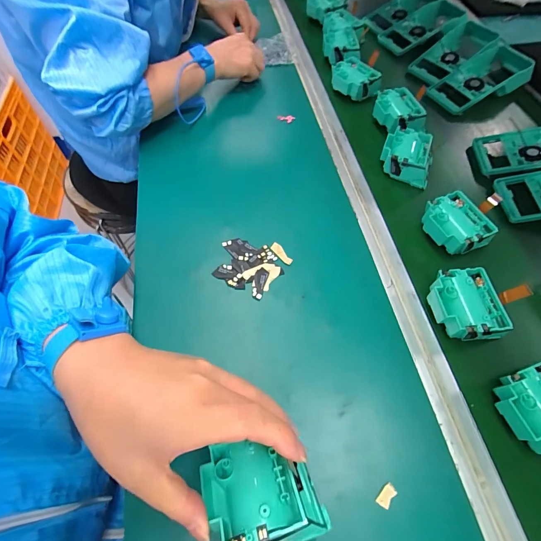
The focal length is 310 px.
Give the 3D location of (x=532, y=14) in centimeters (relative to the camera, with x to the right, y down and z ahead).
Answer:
(68.9, -67.3, 82.7)

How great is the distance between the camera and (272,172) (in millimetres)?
520

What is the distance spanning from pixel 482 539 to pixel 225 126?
24.52 inches

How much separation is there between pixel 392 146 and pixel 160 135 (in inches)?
15.05

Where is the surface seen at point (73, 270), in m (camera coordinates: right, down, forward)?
(-0.164, 0.000, 0.256)

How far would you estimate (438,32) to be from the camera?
0.673m

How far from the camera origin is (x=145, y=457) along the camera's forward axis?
0.179 m

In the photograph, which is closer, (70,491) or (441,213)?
(70,491)

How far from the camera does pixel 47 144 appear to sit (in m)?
1.321

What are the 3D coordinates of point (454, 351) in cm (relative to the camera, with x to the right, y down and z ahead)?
(20.6, 9.0, 34.9)

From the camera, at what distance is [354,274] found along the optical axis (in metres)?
0.383

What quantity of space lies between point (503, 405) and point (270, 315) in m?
0.243

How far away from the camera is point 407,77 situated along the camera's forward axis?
2.155 ft

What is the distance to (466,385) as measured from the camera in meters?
0.335

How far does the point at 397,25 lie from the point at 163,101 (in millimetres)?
595

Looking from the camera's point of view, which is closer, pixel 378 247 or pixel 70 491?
pixel 70 491

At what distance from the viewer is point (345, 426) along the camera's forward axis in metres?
0.302

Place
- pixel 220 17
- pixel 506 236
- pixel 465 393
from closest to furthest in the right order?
pixel 465 393 → pixel 506 236 → pixel 220 17

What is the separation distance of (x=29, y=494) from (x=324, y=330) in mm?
271

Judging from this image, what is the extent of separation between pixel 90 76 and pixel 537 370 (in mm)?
604

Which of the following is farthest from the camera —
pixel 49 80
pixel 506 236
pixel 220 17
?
pixel 220 17

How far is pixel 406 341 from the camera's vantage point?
0.346 m

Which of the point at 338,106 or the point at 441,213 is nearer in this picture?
the point at 441,213
